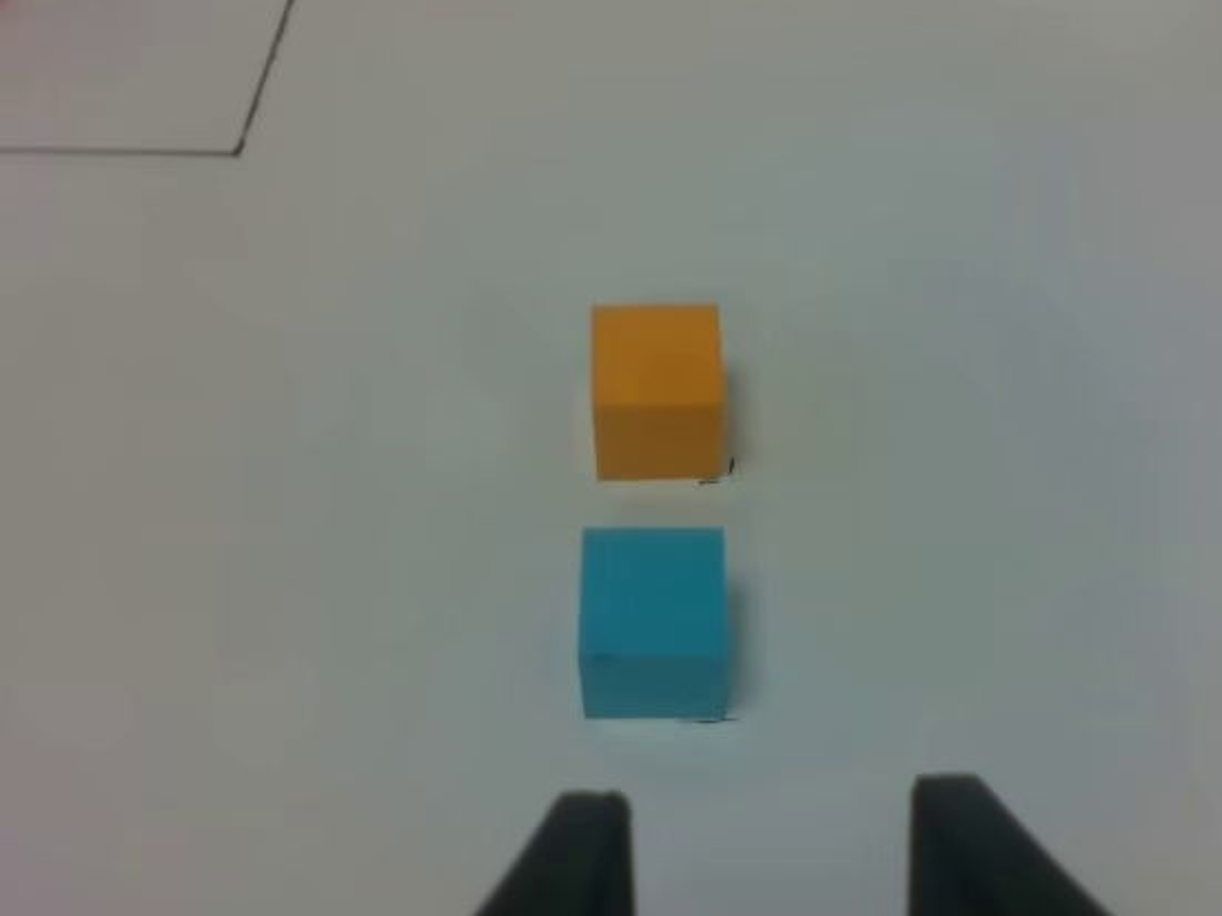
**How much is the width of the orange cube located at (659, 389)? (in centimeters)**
About 4 centimeters.

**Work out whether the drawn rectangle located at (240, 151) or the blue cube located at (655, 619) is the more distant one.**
The drawn rectangle.

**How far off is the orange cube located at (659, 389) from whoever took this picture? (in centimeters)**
About 41 centimeters.

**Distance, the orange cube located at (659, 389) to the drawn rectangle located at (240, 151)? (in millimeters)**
About 223 millimeters.

